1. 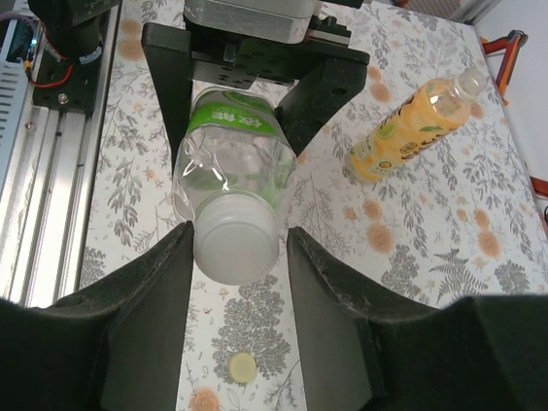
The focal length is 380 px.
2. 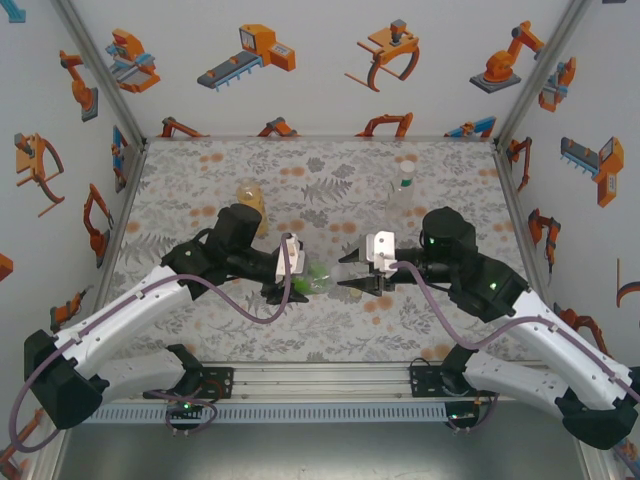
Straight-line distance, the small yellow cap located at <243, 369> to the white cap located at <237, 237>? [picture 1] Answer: 326 mm
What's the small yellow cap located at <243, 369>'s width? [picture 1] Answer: 30 mm
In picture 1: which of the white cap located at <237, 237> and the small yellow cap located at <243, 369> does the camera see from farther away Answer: the small yellow cap
